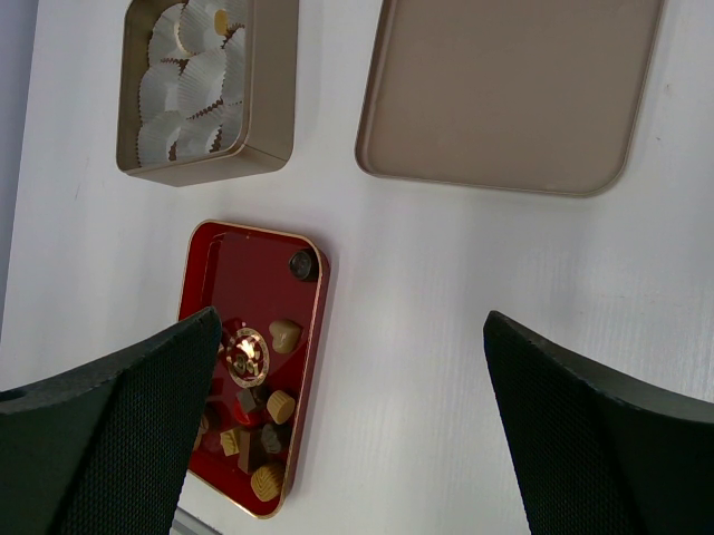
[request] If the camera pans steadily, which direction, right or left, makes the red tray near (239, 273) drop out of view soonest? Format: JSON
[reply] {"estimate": "right"}
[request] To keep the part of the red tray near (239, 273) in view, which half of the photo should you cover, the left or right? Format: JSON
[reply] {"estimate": "right"}
